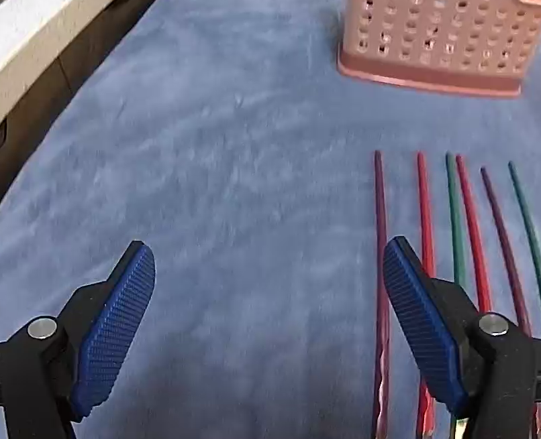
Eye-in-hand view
Measure how far point (358,381) and the blue cloth seen at (238,135) are from each other.
It's about 19.9 cm.
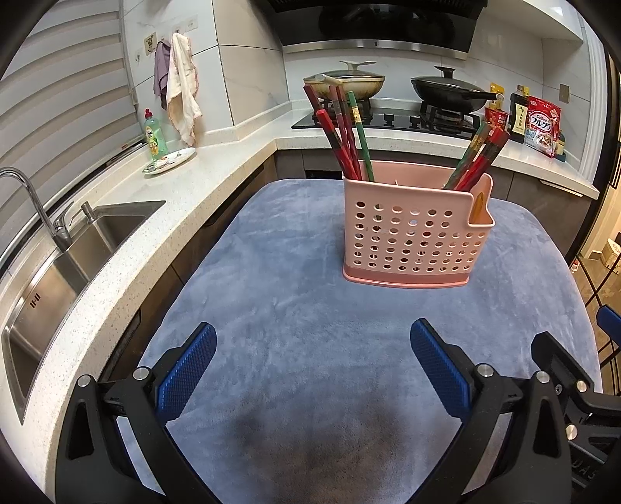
Measure how far the blue-grey plush cloth seen at (310,310) and point (231,416) are from each other.
It's about 15.9 cm.
